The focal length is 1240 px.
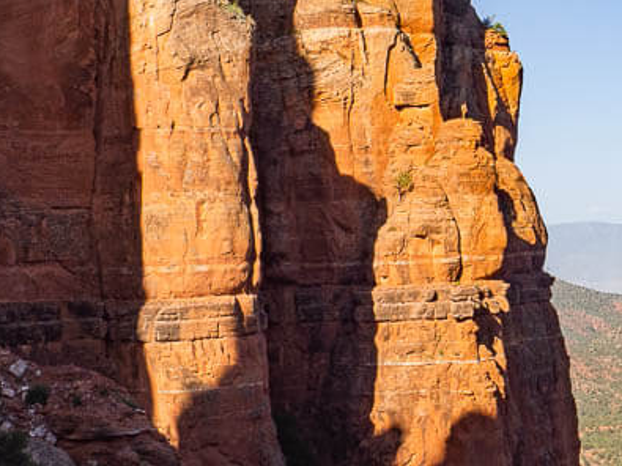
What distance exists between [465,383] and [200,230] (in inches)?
333

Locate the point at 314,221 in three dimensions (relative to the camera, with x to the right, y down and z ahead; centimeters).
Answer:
(11, -32, 3348)

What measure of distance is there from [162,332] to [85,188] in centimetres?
374

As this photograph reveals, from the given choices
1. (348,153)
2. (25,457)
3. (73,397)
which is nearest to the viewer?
(25,457)

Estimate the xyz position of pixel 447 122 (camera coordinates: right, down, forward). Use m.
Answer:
(3.71, -3.01, 33.47)

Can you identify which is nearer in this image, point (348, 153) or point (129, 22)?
point (129, 22)

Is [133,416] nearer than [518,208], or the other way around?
[133,416]

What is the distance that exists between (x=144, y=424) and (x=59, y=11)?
1131 centimetres

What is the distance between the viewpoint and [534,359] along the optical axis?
38503mm

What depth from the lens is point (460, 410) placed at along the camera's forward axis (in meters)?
31.9

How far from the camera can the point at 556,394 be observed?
129ft

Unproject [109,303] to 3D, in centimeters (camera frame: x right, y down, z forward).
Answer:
(-441, 154, 2855)

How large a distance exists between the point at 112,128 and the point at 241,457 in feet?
25.9

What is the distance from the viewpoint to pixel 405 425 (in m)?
32.0

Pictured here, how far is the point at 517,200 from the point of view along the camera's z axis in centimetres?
3652

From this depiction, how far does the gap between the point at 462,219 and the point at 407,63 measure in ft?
15.5

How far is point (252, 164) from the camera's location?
94.8ft

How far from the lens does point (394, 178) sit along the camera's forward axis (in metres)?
33.5

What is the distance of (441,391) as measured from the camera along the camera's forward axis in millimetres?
31960

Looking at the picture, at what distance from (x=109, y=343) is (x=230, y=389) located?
9.38 feet

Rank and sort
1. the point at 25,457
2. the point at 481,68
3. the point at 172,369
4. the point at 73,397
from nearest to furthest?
the point at 25,457, the point at 73,397, the point at 172,369, the point at 481,68

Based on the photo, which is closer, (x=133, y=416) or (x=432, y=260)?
(x=133, y=416)

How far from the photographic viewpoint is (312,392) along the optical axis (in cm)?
3320
